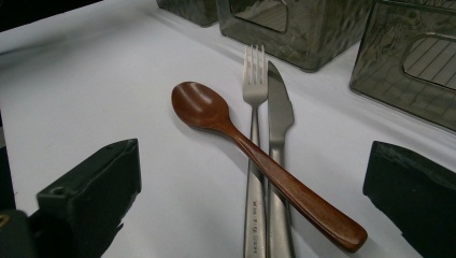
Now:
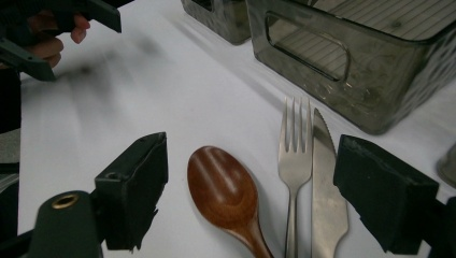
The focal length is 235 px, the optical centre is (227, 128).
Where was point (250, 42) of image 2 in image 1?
[217, 24]
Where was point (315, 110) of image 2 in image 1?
[269, 61]
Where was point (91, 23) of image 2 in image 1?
[66, 15]
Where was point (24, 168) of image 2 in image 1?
[8, 121]
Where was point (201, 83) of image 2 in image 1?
[177, 52]
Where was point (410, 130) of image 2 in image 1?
[333, 68]
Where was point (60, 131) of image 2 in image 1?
[45, 93]
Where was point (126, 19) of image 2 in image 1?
[102, 13]
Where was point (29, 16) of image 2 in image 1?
out of view
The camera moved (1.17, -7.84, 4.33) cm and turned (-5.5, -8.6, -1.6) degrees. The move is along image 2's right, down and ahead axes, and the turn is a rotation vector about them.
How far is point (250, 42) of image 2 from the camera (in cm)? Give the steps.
In image 1: (217, 24)
Lens distortion: small
Corrected for the turn = (217, 24) rotated by (5.5, 8.6, 1.6) degrees = (256, -5)
Disparity in y = -5 - 42 = -47 px
Pixels from centre = -5 - 128 = -133 px
Depth = (focal length * move down - pixels from centre * move ahead) / disparity = (235 * (-7.84) - (-133) * 4.33) / (-47) = (-1842.4 - (-575.89)) / (-47) = -1266.51 / (-47) = 26.9 cm
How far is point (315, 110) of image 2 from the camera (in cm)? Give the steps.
In image 1: (269, 61)
Lens distortion: small
Corrected for the turn = (269, 61) rotated by (5.5, 8.6, 1.6) degrees = (311, 34)
Disparity in y = 34 - 110 = -76 px
Pixels from centre = 34 - 128 = -94 px
Depth = (focal length * move down - pixels from centre * move ahead) / disparity = (235 * (-7.84) - (-94) * 4.33) / (-76) = (-1842.4 - (-407.02)) / (-76) = -1435.38 / (-76) = 18.9 cm
